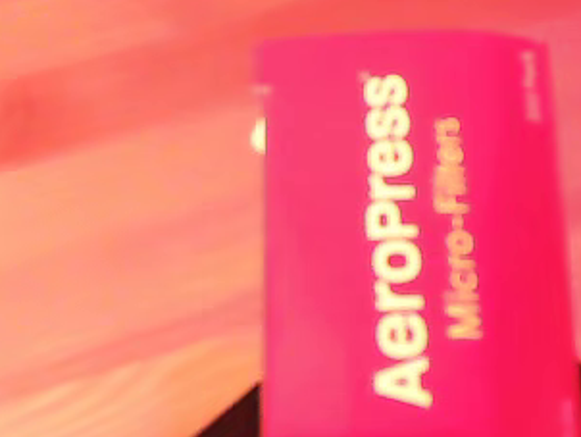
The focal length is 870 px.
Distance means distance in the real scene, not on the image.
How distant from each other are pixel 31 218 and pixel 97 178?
0.090 feet

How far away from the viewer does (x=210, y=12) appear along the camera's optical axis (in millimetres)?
364

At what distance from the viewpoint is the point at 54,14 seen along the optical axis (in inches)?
14.81

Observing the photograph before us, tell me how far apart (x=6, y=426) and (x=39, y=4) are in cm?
17.6

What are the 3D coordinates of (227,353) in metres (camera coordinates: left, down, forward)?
(0.021, 0.046, 0.302)

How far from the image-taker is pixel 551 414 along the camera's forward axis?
8.7cm

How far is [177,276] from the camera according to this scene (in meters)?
0.317

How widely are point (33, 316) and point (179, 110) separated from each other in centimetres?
9.3

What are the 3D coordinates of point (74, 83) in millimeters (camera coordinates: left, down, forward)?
(86, -54, 360)

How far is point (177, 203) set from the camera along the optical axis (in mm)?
329

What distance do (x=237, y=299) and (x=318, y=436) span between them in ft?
0.735

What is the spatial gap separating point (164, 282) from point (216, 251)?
0.021 meters

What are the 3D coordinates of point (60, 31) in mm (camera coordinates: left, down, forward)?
(95, -78, 372)

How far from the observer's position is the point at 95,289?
32.0cm

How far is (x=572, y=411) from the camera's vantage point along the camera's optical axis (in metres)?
0.090

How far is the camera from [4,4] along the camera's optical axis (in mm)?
383

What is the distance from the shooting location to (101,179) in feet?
1.112

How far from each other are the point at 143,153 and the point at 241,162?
3.9 centimetres
